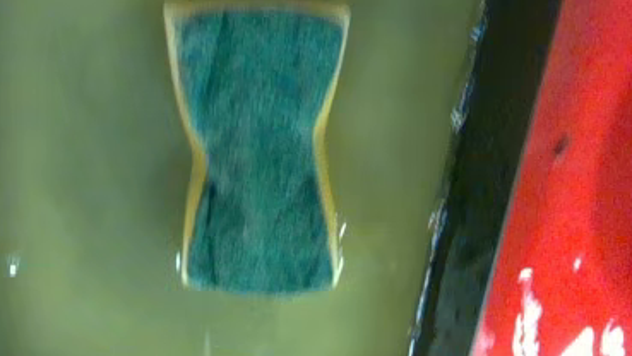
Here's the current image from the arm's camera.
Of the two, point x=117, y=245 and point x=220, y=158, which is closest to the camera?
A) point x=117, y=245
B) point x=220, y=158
B

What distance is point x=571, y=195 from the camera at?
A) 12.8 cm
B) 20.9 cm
B

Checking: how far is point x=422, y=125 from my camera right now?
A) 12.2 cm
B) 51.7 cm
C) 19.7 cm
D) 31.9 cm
C

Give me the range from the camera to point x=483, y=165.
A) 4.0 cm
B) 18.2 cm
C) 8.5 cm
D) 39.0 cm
B

